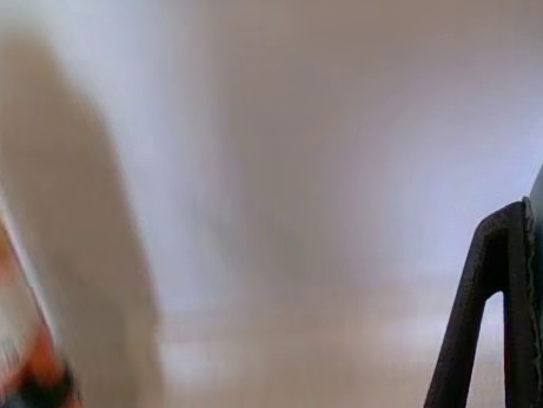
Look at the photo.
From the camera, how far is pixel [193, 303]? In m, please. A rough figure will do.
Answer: 0.47 m
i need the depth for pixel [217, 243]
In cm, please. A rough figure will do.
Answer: 45 cm
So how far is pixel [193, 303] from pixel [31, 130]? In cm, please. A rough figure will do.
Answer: 13 cm
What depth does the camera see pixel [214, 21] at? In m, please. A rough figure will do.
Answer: 0.37 m
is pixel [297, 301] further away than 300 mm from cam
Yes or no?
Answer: Yes
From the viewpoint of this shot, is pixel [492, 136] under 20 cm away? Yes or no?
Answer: No
